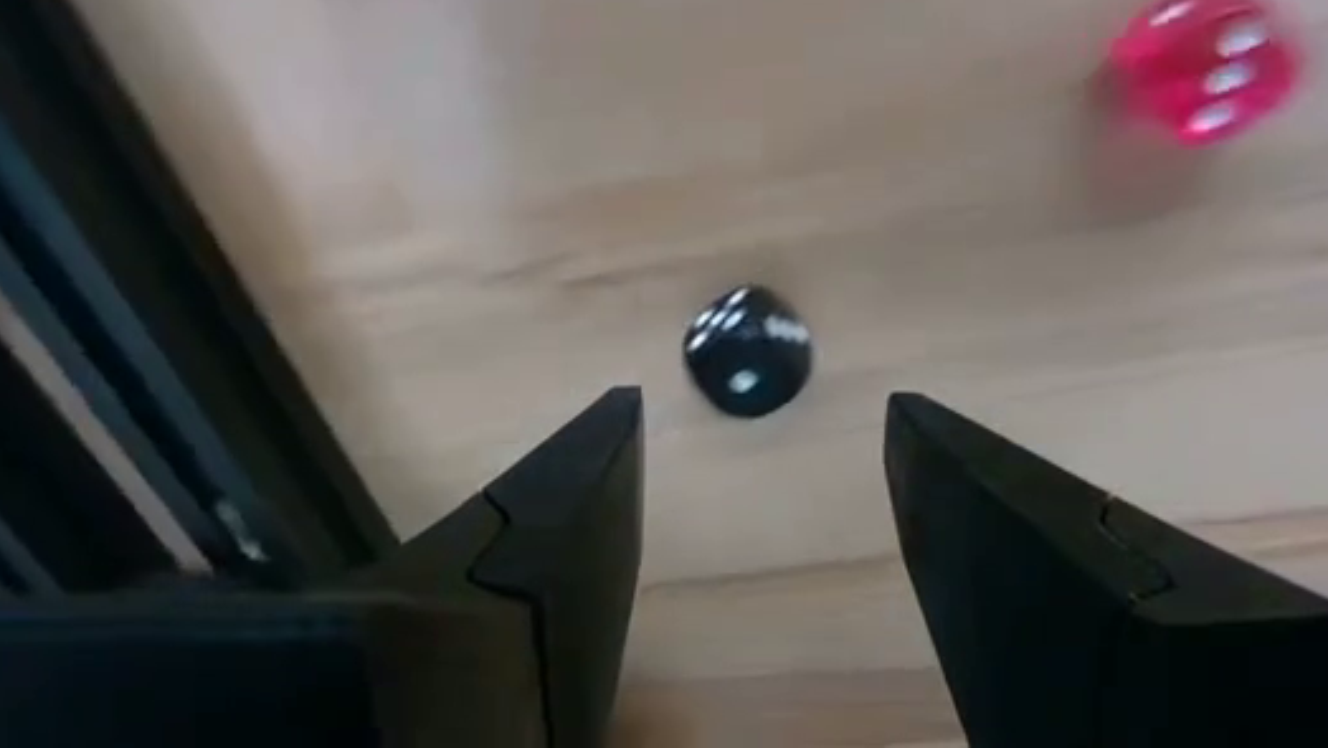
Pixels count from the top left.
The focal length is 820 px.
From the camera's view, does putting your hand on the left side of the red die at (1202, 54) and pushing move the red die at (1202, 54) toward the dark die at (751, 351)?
No.
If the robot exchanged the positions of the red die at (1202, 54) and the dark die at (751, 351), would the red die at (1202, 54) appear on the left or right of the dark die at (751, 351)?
Left.
